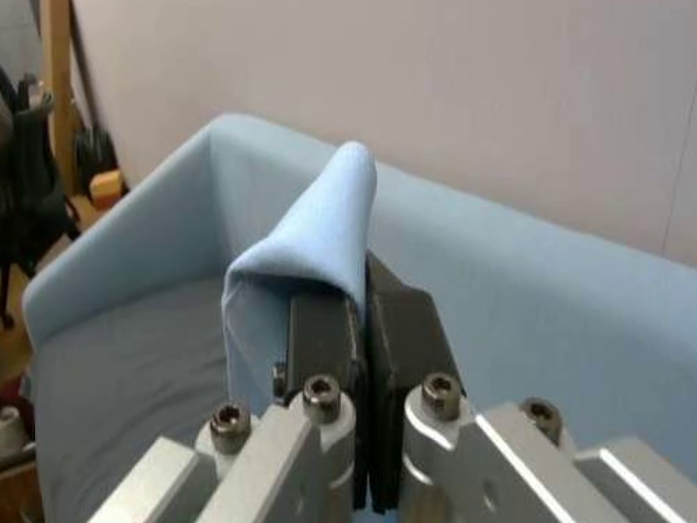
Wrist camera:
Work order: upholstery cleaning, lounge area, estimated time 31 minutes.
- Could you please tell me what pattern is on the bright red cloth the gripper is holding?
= The cloth in the gripper is actually light blue rather than red, and it looks plain.
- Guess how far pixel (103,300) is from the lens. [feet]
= 4.2
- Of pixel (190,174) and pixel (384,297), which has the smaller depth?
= pixel (384,297)
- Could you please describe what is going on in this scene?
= A robot gripper with black fingertips is holding a piece of light blue fabric. Behind it is a blue sofa with a grey seat, set against a plain pale wall. Part of a dark chair and some other items can be seen off to the left.
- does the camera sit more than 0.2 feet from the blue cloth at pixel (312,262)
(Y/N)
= Y
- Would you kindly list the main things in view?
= Gripper, blue cloth, sofa, wall, dark chair
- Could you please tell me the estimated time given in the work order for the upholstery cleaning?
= The estimated time is 31 minutes.
